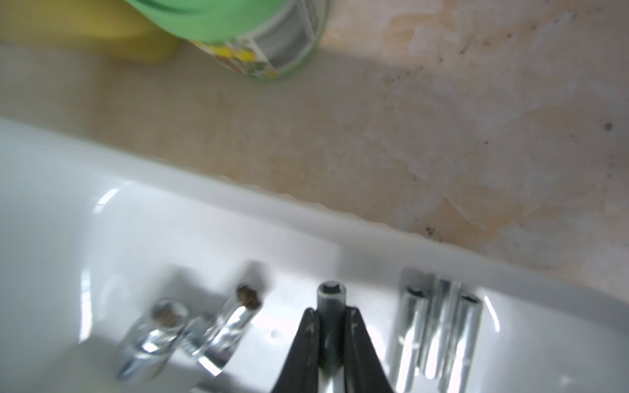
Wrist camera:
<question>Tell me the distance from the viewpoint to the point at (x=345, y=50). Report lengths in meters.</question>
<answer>0.106</answer>
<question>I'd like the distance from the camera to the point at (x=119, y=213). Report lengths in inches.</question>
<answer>5.0</answer>
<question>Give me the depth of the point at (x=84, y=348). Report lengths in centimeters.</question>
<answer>14.2</answer>
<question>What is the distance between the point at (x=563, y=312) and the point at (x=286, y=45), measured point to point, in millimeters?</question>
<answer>171</answer>
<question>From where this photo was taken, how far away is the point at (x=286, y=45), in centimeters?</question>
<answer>8.5</answer>
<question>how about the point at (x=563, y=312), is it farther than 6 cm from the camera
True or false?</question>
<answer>True.</answer>
